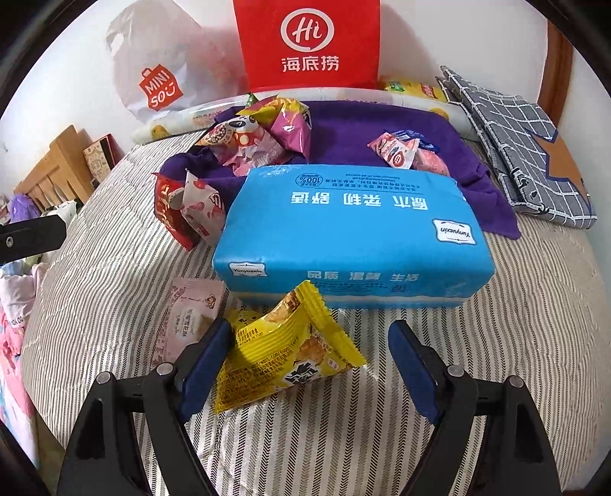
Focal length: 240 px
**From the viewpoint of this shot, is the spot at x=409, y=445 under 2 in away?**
no

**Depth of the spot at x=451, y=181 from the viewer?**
13.9 cm

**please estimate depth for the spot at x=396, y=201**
12.3 cm

